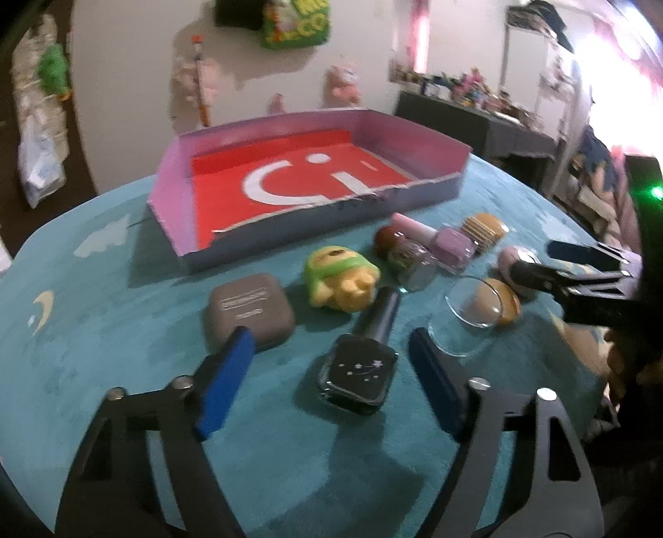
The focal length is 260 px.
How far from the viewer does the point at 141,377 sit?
115mm

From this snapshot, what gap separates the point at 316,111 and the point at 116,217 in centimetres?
33.2

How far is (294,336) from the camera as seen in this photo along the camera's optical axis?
0.148 meters

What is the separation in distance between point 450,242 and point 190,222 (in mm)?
241

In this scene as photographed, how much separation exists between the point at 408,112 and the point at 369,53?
0.449 m

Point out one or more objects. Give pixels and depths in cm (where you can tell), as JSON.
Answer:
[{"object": "clear glass cup", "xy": [465, 320]}, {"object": "dark nail-polish bottle", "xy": [358, 379], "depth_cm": 11.0}]

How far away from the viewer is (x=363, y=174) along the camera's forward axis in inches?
12.40

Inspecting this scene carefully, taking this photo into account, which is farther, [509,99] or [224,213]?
[509,99]

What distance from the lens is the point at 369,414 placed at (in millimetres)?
110

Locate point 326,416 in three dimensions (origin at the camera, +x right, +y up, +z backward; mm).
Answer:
(-1, -77, -113)

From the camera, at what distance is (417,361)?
0.313 feet

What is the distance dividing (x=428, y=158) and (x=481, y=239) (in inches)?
6.50

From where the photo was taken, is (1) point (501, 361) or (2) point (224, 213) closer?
(1) point (501, 361)

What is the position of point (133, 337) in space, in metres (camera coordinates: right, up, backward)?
(-0.137, -0.051, -0.135)

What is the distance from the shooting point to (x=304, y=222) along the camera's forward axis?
0.192 m

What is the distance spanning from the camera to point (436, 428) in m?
0.105

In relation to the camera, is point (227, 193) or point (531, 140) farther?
point (531, 140)

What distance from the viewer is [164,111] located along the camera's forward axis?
2.865ft
